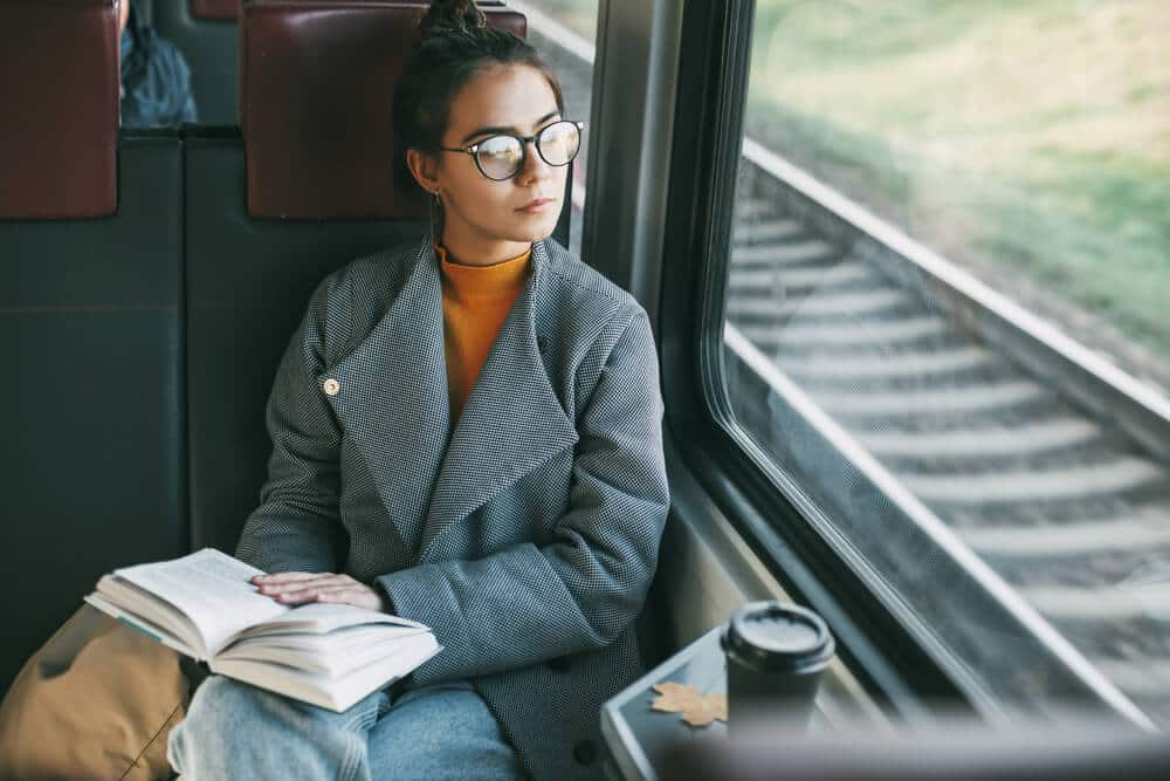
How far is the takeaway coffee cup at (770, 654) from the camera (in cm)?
113.5
